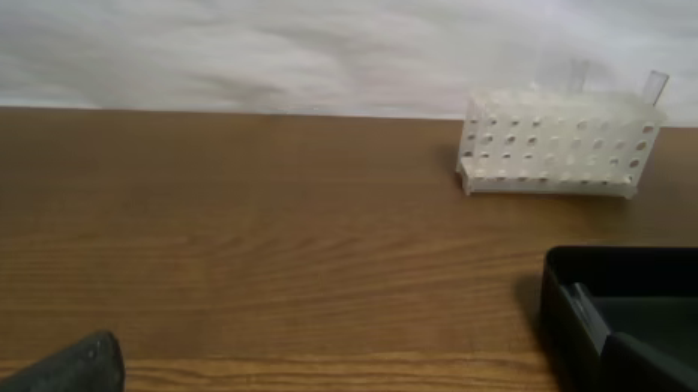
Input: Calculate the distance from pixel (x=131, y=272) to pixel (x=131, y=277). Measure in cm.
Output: Straight line: 0.6cm.
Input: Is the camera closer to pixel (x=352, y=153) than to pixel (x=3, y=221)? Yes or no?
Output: No
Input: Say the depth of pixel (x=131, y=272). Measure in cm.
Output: The camera is 36.7cm from pixel (x=131, y=272).
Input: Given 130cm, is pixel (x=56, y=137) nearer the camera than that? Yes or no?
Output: Yes
